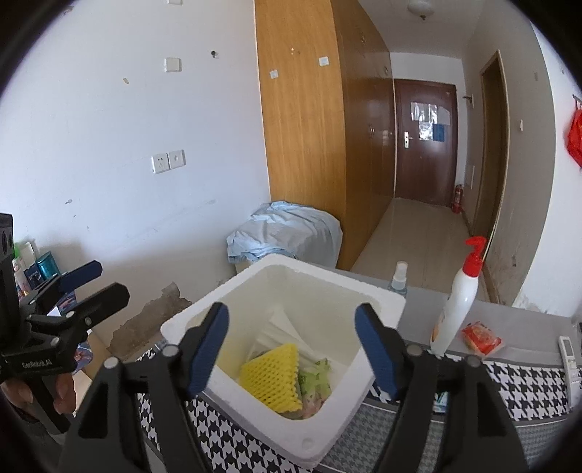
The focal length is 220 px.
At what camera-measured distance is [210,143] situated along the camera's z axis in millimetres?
1088

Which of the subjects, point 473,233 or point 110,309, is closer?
point 110,309

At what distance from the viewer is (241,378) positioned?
23.9cm

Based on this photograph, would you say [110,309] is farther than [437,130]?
No

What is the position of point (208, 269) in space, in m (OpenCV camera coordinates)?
(-0.502, 0.130, 1.292)

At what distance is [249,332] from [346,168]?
1.213 meters

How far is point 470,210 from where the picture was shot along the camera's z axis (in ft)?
7.190

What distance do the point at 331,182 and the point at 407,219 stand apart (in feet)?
5.835

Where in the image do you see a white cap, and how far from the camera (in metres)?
(398,277), 0.309 metres

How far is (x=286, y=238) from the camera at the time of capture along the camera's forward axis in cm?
121.2

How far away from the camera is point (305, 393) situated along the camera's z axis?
218 mm

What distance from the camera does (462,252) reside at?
182.2cm

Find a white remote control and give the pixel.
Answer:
(568,355)

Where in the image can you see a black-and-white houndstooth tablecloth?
(538, 386)

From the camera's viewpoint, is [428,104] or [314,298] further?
[428,104]

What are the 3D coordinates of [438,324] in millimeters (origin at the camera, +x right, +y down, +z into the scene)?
(233, 120, 281)

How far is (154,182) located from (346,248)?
4.258 feet

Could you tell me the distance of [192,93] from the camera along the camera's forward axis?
0.883 metres

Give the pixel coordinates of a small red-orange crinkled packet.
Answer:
(481, 338)

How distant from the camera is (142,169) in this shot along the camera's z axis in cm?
80.9

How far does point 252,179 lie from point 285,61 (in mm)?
861

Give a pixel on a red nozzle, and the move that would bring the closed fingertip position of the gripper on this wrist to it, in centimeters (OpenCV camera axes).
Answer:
[473,264], offset (24.0, -1.4, 9.3)
